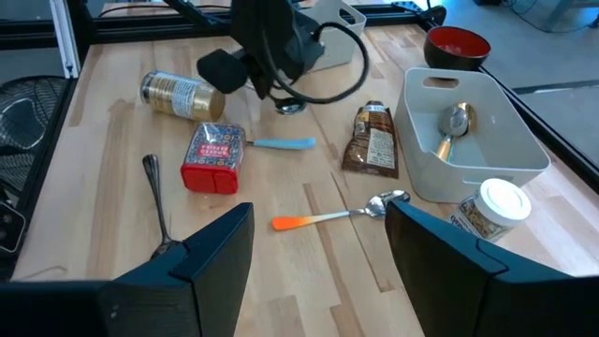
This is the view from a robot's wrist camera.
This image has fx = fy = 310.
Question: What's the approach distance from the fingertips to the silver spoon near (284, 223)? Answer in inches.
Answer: 9

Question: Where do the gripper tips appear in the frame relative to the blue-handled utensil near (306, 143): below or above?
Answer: Below.

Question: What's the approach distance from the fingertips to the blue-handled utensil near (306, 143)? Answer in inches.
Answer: 13

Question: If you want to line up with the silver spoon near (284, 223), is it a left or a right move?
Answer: left

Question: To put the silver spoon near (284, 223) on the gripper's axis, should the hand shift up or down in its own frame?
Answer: down

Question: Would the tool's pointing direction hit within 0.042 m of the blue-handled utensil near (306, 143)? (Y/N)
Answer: N.

